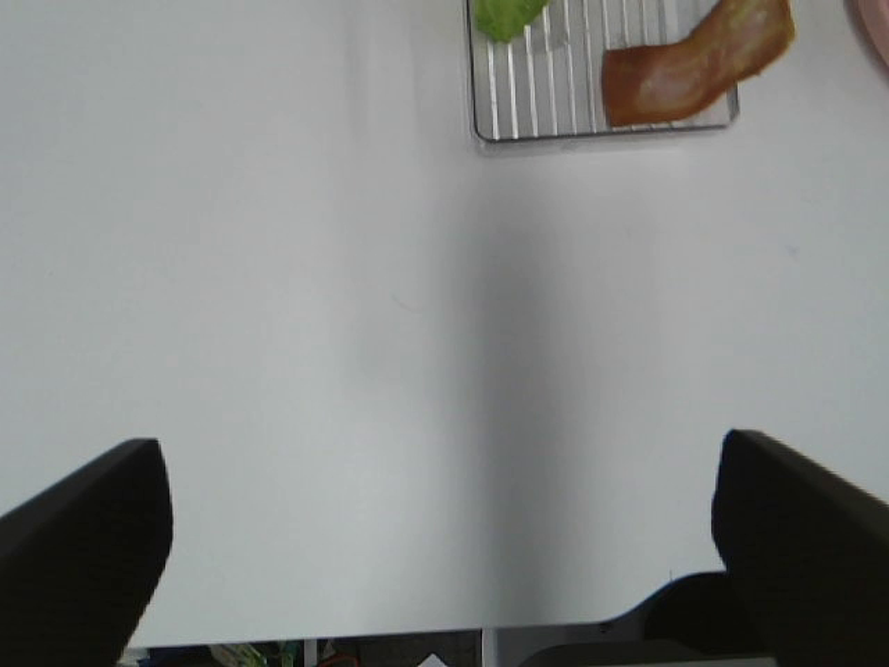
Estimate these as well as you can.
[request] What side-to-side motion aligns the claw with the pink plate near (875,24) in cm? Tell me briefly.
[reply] Should be 23.9 cm to the right.
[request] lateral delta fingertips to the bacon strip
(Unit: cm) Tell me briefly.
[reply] From here, 12.2 cm to the right.
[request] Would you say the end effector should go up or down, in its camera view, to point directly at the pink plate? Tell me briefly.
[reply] Up, as the camera sees it.
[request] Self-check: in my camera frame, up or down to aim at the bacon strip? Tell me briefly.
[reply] Up, as the camera sees it.
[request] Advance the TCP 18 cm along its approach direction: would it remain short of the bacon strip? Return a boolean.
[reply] true
